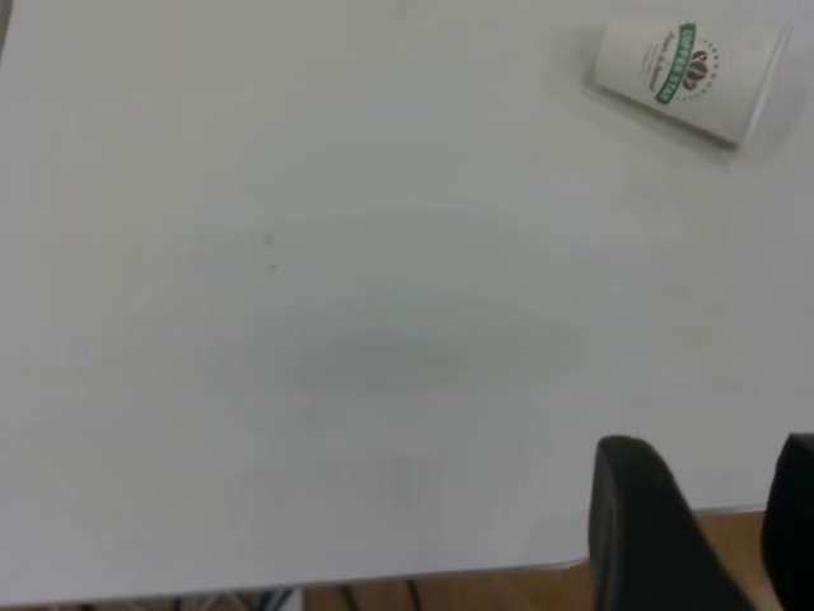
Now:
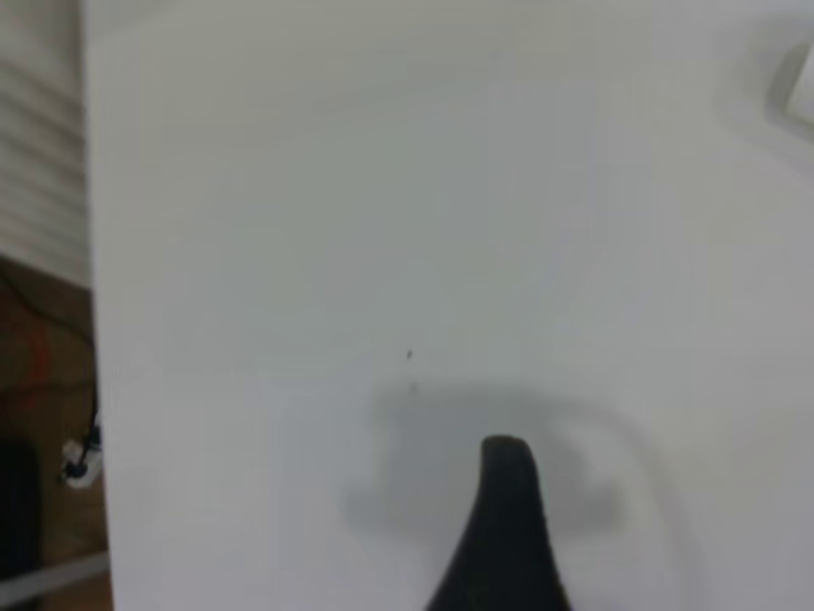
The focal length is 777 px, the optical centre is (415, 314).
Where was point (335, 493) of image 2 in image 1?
[179, 348]
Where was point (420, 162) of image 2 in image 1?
[309, 93]
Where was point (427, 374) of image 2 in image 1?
[289, 254]
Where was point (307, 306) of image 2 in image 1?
[185, 190]
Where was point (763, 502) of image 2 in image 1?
[578, 373]
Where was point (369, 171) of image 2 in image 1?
[263, 95]
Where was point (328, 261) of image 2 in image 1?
[213, 157]
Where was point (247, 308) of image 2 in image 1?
[126, 187]
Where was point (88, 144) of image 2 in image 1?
[9, 51]
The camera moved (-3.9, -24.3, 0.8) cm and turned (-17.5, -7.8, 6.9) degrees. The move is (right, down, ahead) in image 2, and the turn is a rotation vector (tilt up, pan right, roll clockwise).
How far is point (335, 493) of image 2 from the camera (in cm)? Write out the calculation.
In image 1: (179, 348)
Lens distortion: small
With the camera's turn undone = (179, 348) rotated by (17.5, 7.8, -6.9) degrees = (277, 131)
Shift in y = 131 - 493 = -362 px
Pixels from centre = 131 - 314 = -183 px
Depth = (focal length * move down - pixels from centre * move ahead) / shift = (777 * (-24.3) - (-183) * 0.8) / (-362) = (-18881.1 - (-146.4)) / (-362) = -18734.7 / (-362) = 51.8 cm
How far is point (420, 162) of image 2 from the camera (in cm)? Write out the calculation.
In image 1: (309, 93)
Lens distortion: small
With the camera's turn undone = (309, 93) rotated by (17.5, 7.8, -6.9) degrees = (364, -182)
Shift in y = -182 - 162 = -344 px
Pixels from centre = -182 - 314 = -496 px
Depth = (focal length * move down - pixels from centre * move ahead) / shift = (777 * (-24.3) - (-496) * 0.8) / (-344) = (-18881.1 - (-396.8)) / (-344) = -18484.3 / (-344) = 53.7 cm
